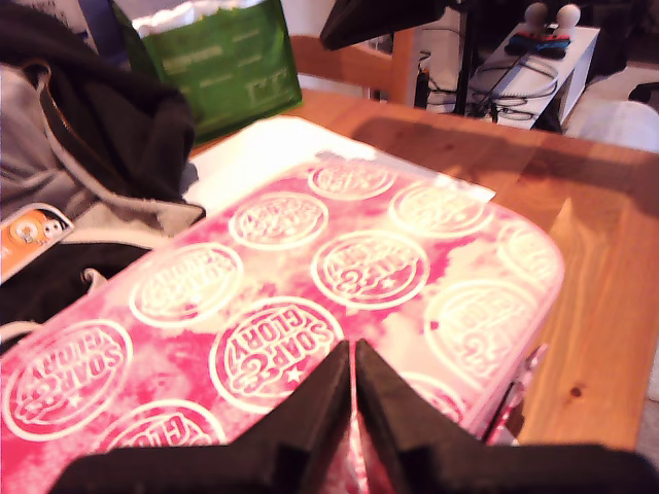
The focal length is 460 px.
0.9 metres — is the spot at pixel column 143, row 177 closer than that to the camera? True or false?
true
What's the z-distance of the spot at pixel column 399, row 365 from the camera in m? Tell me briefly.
Somewhere near 0.180 metres.
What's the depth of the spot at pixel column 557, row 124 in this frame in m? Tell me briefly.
1.489 metres.
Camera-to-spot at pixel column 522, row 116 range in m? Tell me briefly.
Roughly 1.248 metres from the viewpoint.
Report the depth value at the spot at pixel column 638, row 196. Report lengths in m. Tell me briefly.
Looks like 0.407 metres.
